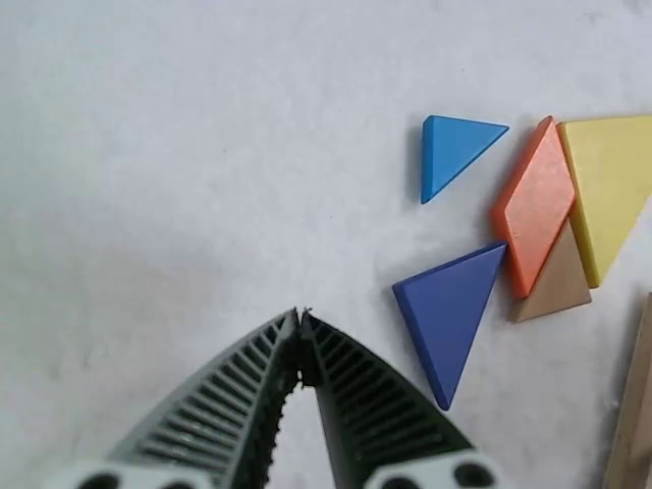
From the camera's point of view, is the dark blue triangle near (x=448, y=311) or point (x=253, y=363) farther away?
the dark blue triangle near (x=448, y=311)
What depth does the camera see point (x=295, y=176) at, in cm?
16.9 cm
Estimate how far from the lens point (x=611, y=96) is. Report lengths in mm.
200 mm
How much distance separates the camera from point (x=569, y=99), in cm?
19.6 cm
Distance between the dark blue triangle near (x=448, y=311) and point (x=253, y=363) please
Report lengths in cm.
8.5 cm
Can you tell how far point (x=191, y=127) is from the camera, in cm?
16.5 cm
